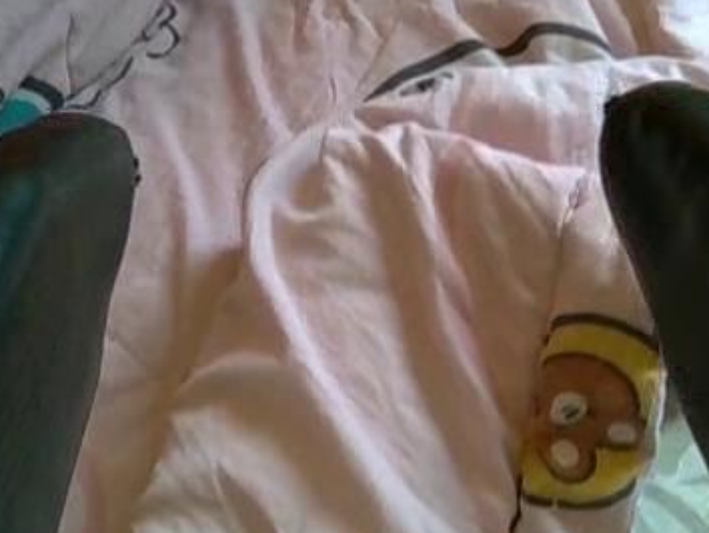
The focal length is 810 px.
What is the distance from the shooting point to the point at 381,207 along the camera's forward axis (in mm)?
327

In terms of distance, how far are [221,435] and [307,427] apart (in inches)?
1.30

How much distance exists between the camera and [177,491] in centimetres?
28.8

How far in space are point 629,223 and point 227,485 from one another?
224 mm

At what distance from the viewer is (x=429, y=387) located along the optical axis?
30.1cm

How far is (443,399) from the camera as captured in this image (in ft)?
0.983

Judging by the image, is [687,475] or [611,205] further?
[687,475]

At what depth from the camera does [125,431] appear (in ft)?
1.183

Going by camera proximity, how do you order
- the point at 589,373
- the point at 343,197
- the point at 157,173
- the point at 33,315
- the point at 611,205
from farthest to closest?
the point at 157,173 > the point at 343,197 > the point at 589,373 > the point at 611,205 > the point at 33,315

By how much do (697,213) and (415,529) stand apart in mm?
223

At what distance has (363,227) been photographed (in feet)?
1.069

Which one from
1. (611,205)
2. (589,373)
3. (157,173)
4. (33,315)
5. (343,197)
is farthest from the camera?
(157,173)

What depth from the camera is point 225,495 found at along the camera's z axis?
28.5 centimetres

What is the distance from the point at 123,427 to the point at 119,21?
0.272 metres

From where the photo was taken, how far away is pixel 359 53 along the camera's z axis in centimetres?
48.7

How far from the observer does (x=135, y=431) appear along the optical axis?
1.179 ft

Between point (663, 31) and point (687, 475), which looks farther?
point (663, 31)

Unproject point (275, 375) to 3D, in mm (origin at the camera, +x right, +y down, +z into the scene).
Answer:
(-30, 40, 297)

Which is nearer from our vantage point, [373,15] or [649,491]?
[649,491]

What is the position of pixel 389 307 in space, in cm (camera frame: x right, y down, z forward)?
(1.3, 1.6, 31.2)

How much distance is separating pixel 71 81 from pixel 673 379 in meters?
0.459

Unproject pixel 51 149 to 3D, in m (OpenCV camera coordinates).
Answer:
(-0.029, -0.011, 0.077)

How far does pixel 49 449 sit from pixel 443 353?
0.238 m
